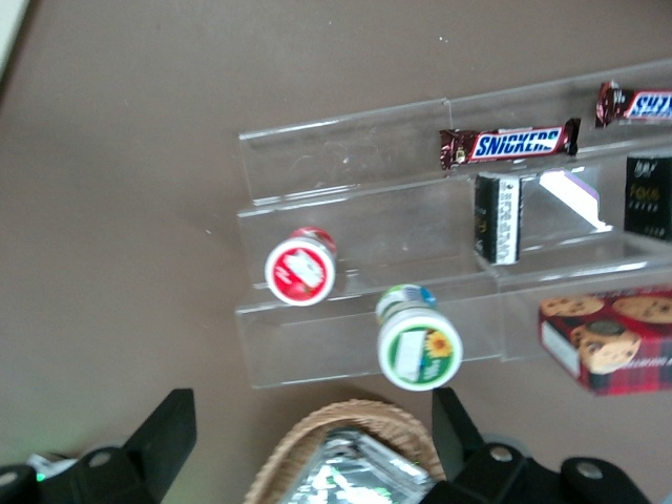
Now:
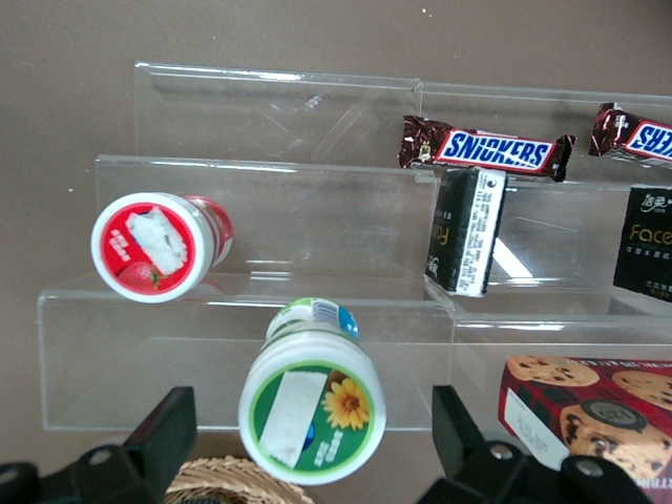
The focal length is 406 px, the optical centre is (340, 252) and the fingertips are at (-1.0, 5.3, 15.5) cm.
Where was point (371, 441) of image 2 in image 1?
[454, 363]
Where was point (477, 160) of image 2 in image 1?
[502, 153]
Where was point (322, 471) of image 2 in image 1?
[429, 382]
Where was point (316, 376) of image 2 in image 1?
[418, 332]
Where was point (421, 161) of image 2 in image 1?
[458, 162]
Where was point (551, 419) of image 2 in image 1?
[567, 337]
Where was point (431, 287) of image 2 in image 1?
[479, 259]
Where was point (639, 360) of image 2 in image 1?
[641, 287]
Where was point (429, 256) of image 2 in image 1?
[476, 238]
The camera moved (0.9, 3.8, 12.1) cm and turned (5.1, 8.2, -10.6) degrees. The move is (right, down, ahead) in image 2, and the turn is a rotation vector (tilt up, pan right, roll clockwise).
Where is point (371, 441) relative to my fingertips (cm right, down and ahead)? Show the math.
In image 1: (454, 363)
Lens distortion: small
Corrected for the turn = (454, 363) rotated by (-5.1, -8.2, 10.6) degrees = (371, 413)
Parallax in y = 413 − 441 = -28 px
Pixels from centre = 413 − 252 = 161 px
Depth = (focal length × move down − pixels from centre × move ahead) / parallax = (406 × 3.8 − 161 × 12.1) / (-28) = (1542.8 − 1948.1) / (-28) = -405.3 / (-28) = 14.5 cm
Right of the camera = (x − centre x) × depth / focal length = (371 − 340) × 14.5 / 406 = 1.1 cm
Down from the camera = (y − centre y) × depth / focal length = (441 − 252) × 14.5 / 406 = 6.8 cm
From the fingertips = (right, down, depth) − fingertips = (1.1, 6.8, 14.5) − (-1.0, 5.3, 15.5) = (2.1, 1.5, -1.0) cm
Between the fingers? maybe
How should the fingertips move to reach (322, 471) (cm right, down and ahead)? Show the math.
In image 1: (429, 382)
Lens distortion: small
Corrected for the turn = (429, 382) rotated by (-5.1, -8.2, 10.6) degrees = (343, 430)
Parallax in y = 430 − 471 = -41 px
Pixels from centre = 430 − 252 = 178 px
Depth = (focal length × move down − pixels from centre × move ahead) / parallax = (406 × 3.8 − 178 × 12.1) / (-41) = (1542.8 − 2153.8) / (-41) = -611 / (-41) = 14.9 cm
Right of the camera = (x − centre x) × depth / focal length = (322 − 340) × 14.9 / 406 = -0.7 cm
Down from the camera = (y − centre y) × depth / focal length = (471 − 252) × 14.9 / 406 = 8.0 cm
From the fingertips = (right, down, depth) − fingertips = (-0.7, 8.0, 14.9) − (-1.0, 5.3, 15.5) = (0.3, 2.7, -0.6) cm
Between the fingers? no
